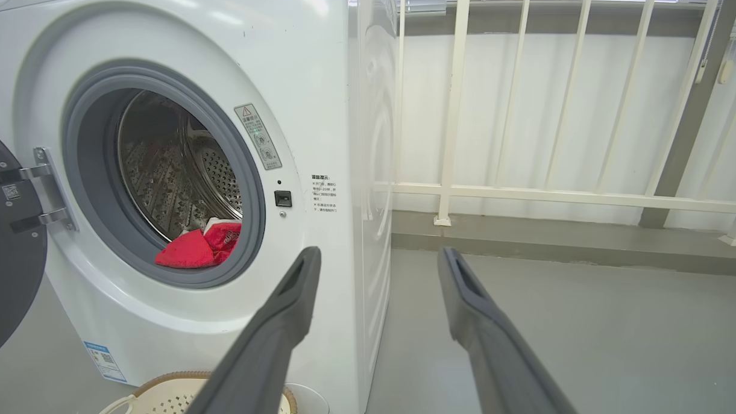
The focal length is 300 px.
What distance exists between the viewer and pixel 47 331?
78.8 centimetres

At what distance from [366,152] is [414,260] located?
80.1cm

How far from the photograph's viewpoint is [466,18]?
104.2cm

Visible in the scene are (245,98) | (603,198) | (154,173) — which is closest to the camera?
(245,98)

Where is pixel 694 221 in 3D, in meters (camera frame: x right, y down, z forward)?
(1.403, 0.058, 1.194)

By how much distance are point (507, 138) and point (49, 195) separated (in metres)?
1.310

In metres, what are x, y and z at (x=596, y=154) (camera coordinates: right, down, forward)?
(0.895, -0.206, 1.152)

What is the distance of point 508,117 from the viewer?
45.62 inches

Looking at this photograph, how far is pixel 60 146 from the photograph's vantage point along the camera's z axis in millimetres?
437

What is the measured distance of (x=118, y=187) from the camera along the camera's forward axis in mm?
522

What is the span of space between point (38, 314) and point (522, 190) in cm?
174.9

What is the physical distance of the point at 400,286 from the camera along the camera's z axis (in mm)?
978

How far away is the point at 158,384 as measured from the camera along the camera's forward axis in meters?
0.482

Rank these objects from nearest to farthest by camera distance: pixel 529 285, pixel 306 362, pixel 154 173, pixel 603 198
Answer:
1. pixel 306 362
2. pixel 154 173
3. pixel 529 285
4. pixel 603 198

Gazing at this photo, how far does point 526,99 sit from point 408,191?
0.570 meters

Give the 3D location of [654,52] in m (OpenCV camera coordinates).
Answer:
(1.013, -0.548, 1.026)

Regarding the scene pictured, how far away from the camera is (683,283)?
95.8cm

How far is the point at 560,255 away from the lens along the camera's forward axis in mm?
1109

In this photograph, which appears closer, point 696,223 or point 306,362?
point 306,362

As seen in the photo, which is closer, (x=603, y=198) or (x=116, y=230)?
(x=116, y=230)

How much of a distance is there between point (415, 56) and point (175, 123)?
34.29 inches

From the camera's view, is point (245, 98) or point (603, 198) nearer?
point (245, 98)

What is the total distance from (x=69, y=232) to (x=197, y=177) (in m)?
0.365
